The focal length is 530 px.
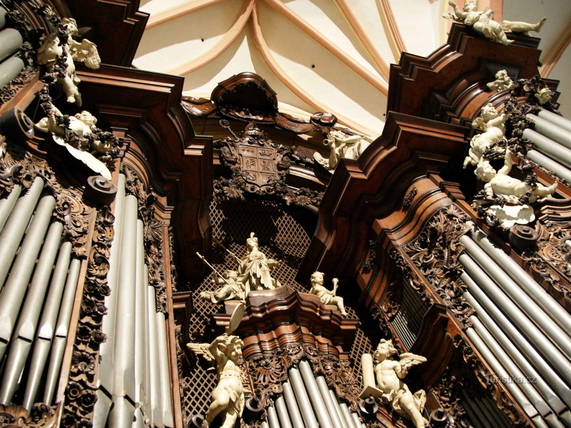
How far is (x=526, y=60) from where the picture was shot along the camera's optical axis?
25.9 ft

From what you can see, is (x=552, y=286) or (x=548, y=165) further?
(x=548, y=165)

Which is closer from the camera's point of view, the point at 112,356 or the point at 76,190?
the point at 112,356

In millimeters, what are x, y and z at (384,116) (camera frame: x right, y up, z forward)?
(2261, 2217, 12117)

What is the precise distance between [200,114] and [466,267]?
18.4 feet

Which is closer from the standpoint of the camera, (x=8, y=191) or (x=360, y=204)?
(x=8, y=191)

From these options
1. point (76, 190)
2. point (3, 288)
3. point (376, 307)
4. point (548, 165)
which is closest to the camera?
point (3, 288)

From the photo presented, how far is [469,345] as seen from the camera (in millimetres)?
5222

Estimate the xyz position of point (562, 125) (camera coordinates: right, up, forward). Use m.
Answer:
(3.34, 1.06, 6.45)

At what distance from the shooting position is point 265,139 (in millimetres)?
9527

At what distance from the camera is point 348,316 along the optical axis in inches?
274

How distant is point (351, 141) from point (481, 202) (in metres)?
3.55

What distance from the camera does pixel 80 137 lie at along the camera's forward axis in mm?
4662

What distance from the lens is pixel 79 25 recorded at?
6335 mm

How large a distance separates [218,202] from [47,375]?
229 inches

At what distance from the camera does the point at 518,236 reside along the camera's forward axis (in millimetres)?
5253

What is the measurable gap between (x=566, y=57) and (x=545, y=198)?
708cm

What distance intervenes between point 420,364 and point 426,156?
2738mm

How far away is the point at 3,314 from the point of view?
251 centimetres

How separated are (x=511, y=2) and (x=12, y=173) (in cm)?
1012

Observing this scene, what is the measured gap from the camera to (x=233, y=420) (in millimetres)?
4665

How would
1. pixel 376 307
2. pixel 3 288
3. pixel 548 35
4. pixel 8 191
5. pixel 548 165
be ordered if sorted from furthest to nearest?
1. pixel 548 35
2. pixel 376 307
3. pixel 548 165
4. pixel 8 191
5. pixel 3 288

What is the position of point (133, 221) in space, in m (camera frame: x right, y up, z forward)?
(-1.34, -0.06, 4.65)
